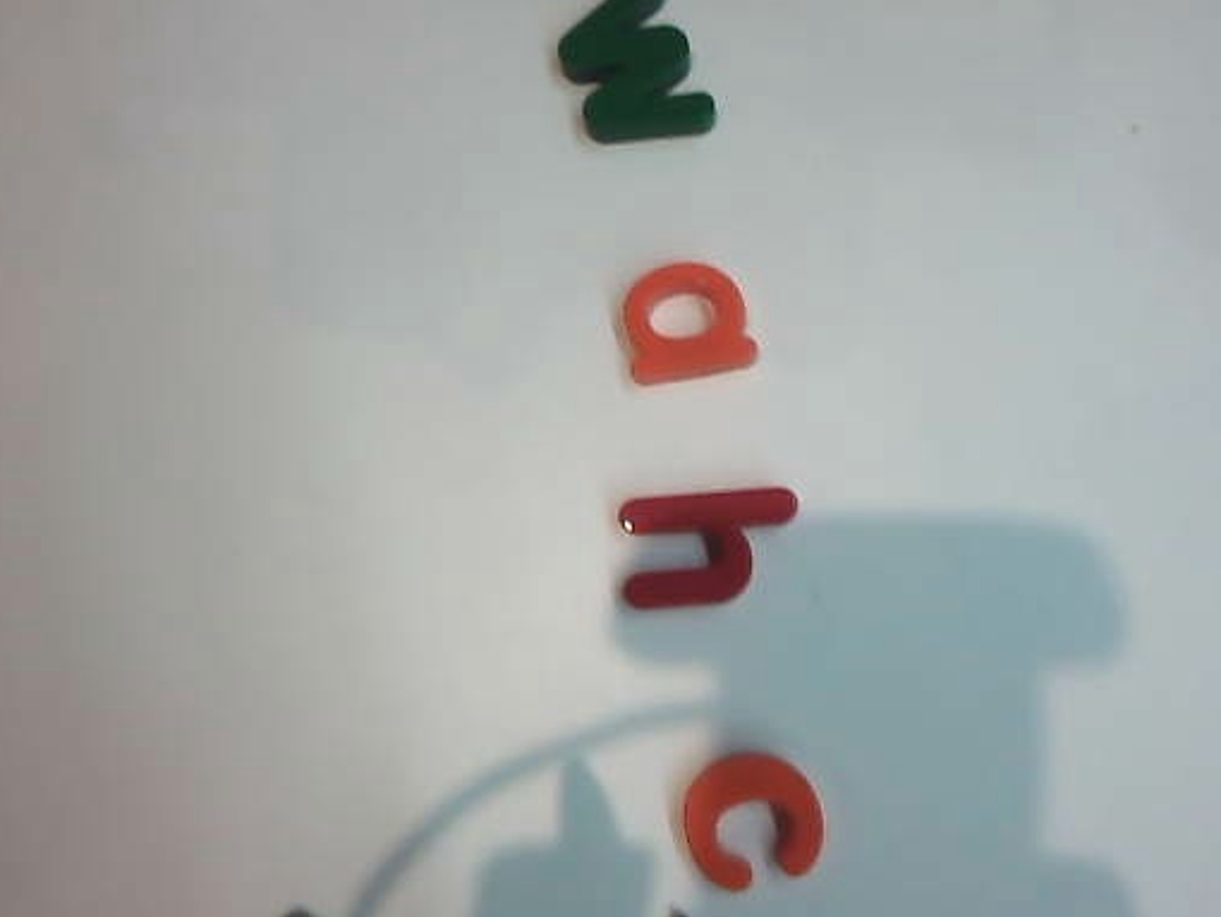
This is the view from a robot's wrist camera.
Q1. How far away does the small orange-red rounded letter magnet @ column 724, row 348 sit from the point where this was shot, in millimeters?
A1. Roughly 199 mm.

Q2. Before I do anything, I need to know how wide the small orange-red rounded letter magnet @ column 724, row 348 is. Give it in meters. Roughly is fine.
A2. Just about 0.02 m.

